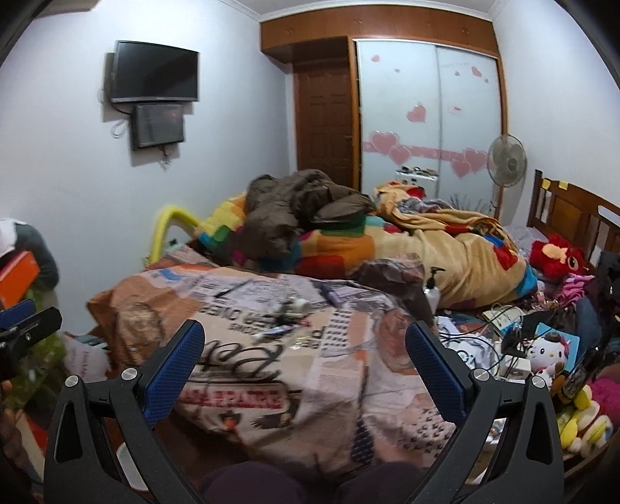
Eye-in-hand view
Is the spot at pixel (335,202) more distant from the camera than 1 metre? Write 1 for yes and 0 for no. 0
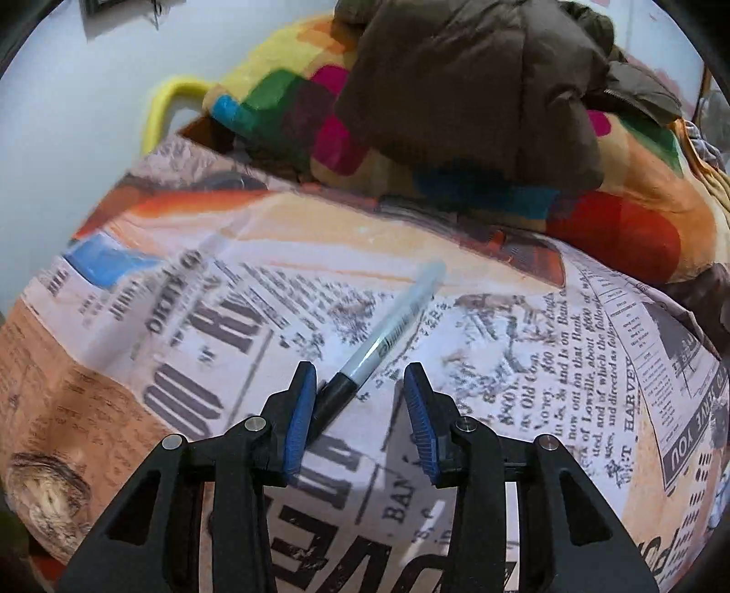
Is the spot at pixel (196,262) more distant from the camera than 0.09 metres? Write 1 for yes and 0 for no. 1
